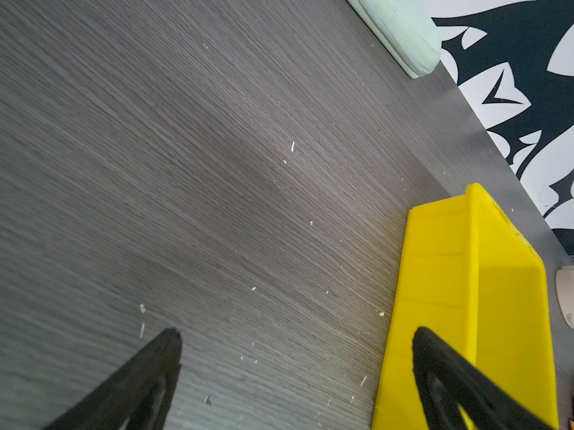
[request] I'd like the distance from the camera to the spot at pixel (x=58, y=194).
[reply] 126 mm
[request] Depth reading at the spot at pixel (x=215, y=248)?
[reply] 164 mm
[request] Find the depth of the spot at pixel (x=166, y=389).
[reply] 86 mm
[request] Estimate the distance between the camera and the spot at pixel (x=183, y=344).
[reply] 144 mm
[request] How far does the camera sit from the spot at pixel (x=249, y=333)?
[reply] 166 mm
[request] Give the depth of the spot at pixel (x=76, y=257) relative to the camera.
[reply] 125 mm
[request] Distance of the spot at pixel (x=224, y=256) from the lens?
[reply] 167 mm
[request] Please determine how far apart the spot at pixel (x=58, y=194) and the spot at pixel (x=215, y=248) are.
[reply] 88 mm
